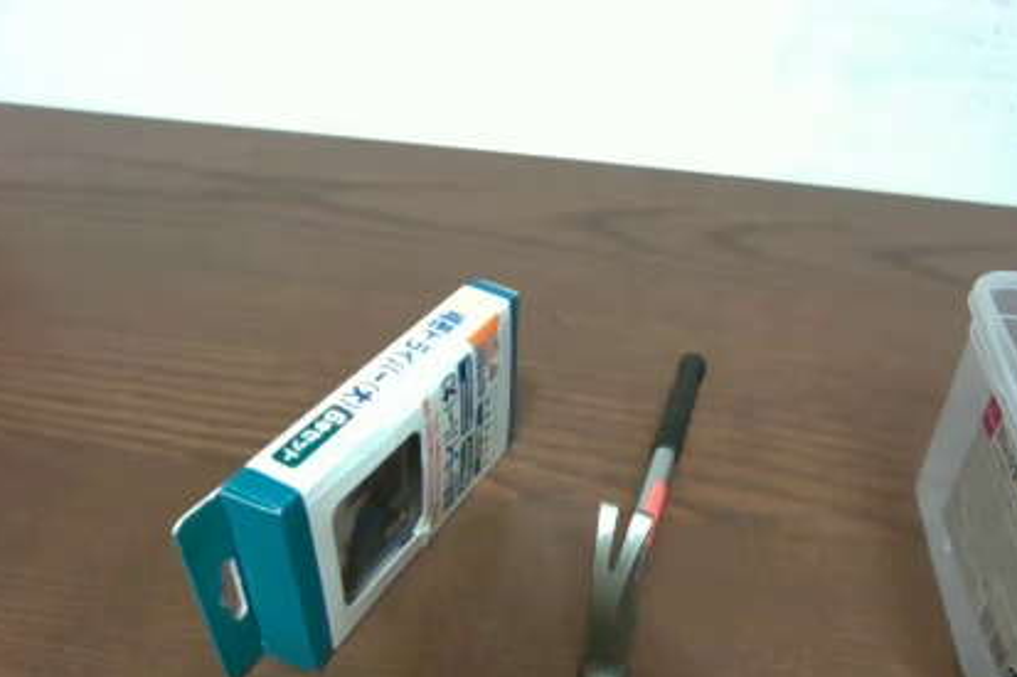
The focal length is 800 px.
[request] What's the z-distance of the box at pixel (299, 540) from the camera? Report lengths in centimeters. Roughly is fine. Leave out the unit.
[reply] 22
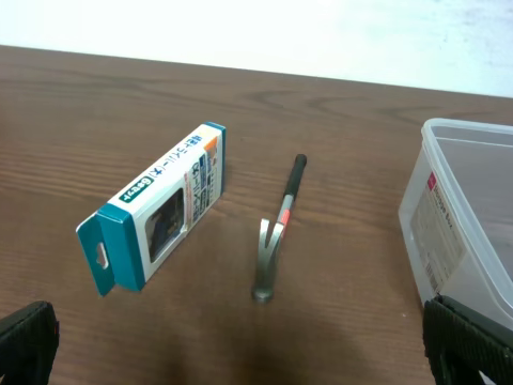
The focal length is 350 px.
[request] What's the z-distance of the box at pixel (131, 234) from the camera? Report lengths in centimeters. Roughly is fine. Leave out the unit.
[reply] 23
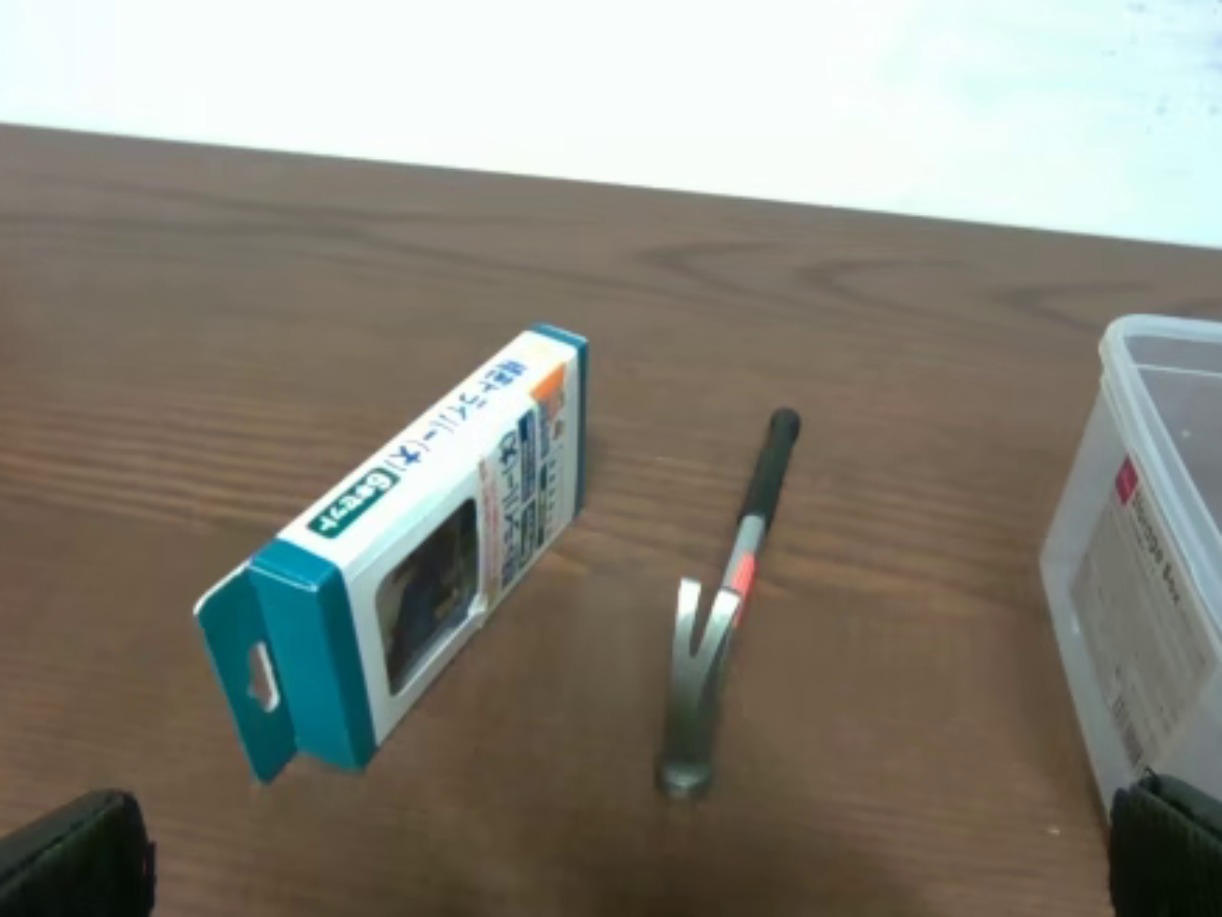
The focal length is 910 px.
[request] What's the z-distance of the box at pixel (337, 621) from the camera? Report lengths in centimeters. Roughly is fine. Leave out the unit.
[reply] 22
